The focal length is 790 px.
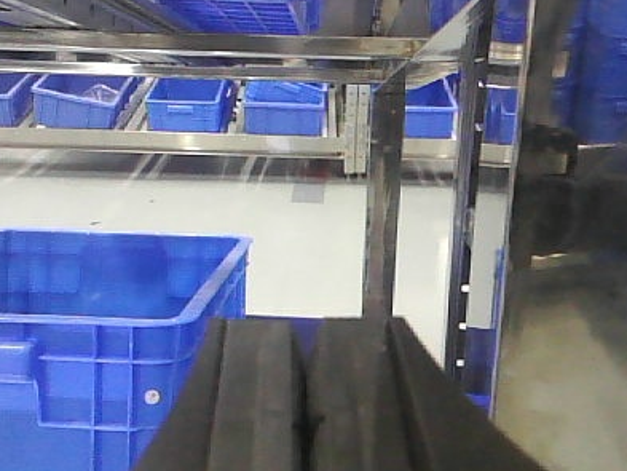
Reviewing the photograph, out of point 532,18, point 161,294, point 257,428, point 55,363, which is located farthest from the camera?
point 161,294

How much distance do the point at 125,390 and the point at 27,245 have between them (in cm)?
45.4

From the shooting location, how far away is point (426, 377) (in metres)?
0.099

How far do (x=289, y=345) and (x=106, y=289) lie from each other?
914 millimetres

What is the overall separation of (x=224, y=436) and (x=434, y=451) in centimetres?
2.4

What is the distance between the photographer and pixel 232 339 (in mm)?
112

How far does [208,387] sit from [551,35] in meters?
0.120

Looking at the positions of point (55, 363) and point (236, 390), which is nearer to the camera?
point (236, 390)

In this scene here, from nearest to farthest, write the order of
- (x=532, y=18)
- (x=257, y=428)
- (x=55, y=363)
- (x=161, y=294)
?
(x=257, y=428)
(x=532, y=18)
(x=55, y=363)
(x=161, y=294)

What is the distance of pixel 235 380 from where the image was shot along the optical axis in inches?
3.99

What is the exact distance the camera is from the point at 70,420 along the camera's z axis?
585mm

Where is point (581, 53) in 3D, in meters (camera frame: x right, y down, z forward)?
(0.060, -0.041, 0.176)

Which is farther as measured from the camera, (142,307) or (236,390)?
(142,307)

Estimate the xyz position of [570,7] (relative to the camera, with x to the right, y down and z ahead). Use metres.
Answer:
(0.058, -0.051, 0.174)

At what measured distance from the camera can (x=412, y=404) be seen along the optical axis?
0.305 ft

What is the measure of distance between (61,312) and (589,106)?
0.892 m

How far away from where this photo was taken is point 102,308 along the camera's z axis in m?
0.993

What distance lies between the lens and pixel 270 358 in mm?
105

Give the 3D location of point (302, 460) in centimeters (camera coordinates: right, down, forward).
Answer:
(-0.1, 2.4, 8.8)

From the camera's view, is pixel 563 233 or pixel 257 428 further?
pixel 563 233

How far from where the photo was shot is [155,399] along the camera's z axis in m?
0.579

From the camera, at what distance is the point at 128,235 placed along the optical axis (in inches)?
39.00
